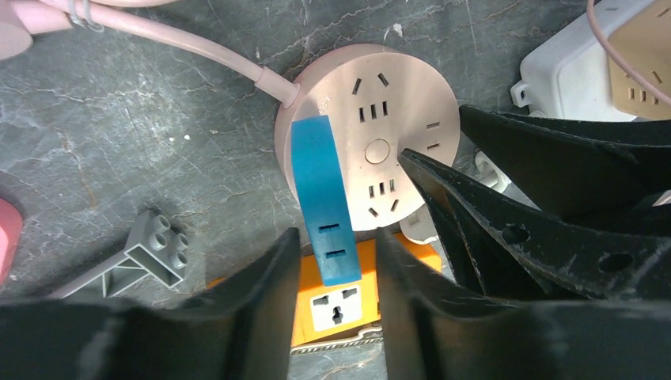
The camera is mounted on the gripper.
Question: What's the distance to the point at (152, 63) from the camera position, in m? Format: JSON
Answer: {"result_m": 0.155}

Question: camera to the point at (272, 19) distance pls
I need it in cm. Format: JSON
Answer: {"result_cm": 16.2}

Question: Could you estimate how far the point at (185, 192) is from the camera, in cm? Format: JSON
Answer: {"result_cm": 19.0}

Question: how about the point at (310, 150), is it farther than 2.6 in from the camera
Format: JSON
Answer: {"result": true}

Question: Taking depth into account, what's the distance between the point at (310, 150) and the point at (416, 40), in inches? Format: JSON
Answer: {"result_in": 4.4}

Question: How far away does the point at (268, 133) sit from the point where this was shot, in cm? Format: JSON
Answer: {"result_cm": 18.8}

